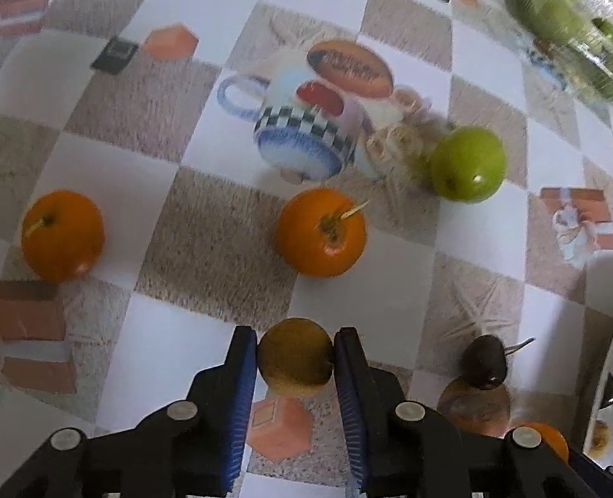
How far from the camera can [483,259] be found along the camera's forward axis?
7.85 inches

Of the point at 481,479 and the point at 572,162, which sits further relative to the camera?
the point at 572,162

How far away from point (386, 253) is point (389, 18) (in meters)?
0.16

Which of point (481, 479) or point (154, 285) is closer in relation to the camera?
point (481, 479)

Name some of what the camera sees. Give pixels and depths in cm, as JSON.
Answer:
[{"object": "checkered tablecloth", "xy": [189, 252], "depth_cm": 16.3}, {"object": "small brownish-yellow fruit", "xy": [295, 354], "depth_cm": 11.3}]

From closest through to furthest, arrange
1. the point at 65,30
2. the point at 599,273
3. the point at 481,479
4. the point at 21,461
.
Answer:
the point at 481,479
the point at 21,461
the point at 65,30
the point at 599,273

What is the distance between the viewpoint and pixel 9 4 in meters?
0.16

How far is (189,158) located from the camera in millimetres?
173

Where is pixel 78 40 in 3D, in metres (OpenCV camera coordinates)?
(-0.130, -0.118, 0.170)

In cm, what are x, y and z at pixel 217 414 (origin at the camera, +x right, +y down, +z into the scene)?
(-1.9, 3.6, 7.8)

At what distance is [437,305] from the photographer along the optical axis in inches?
7.33

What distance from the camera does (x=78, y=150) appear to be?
159mm

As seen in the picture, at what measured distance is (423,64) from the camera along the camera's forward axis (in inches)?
8.74

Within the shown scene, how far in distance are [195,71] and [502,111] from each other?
7.85 inches

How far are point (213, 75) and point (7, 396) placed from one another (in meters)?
0.19

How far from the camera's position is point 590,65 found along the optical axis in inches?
10.66

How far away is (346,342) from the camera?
10.8 centimetres

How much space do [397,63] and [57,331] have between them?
23.5cm
